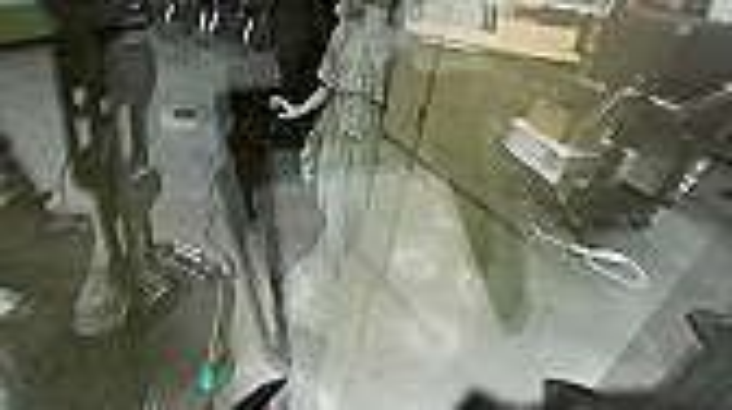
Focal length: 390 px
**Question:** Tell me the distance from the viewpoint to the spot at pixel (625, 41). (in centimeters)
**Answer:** 33.8

